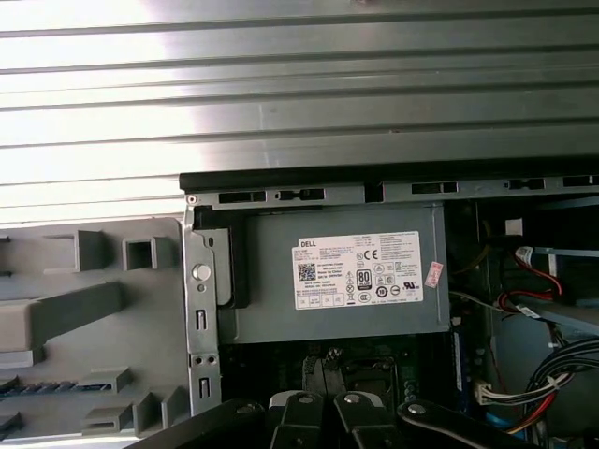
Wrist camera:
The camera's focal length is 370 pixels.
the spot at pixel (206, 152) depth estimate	38.1 centimetres
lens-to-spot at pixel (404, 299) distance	22.3 centimetres
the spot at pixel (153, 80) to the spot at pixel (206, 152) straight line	9.4 centimetres
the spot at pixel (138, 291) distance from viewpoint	37.1 centimetres
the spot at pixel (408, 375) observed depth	36.1 centimetres
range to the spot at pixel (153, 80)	38.3 centimetres
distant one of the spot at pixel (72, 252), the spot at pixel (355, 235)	the spot at pixel (72, 252)
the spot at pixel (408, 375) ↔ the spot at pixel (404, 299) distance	17.7 centimetres
